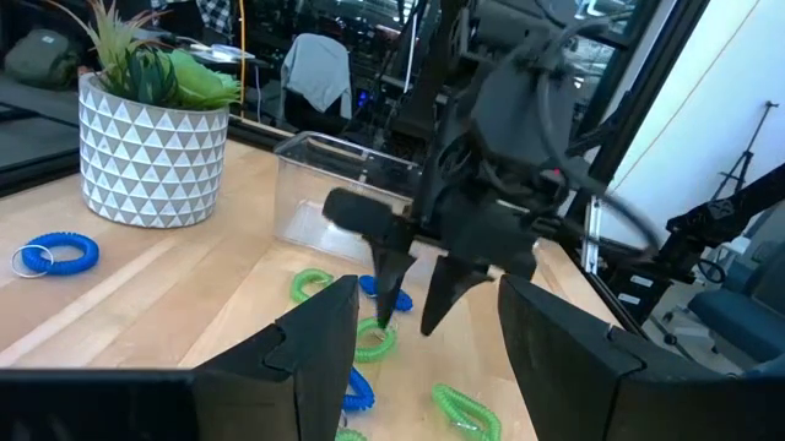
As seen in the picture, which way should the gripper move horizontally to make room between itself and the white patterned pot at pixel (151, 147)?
Right.
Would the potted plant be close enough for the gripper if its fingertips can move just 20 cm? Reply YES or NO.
NO.
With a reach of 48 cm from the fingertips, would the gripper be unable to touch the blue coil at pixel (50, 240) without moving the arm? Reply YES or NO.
NO.
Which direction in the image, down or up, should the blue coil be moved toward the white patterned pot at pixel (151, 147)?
Up.
